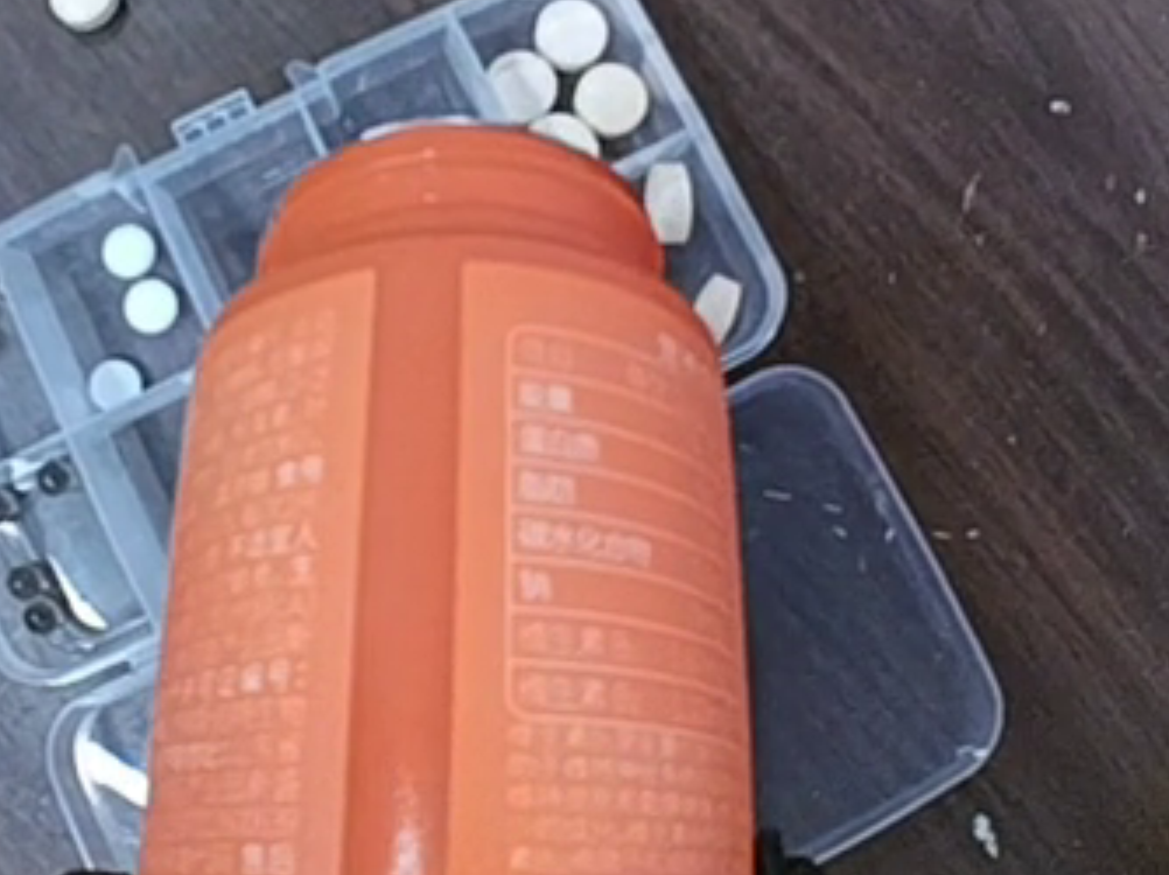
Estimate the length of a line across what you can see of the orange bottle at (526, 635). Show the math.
Physical size ≈ 4.6 cm
Edge pixels: (166, 635), (743, 635)
Size in pixels = 743 − 166 = 577 px
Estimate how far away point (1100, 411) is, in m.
0.177
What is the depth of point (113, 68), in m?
0.186
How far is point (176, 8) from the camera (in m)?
0.187
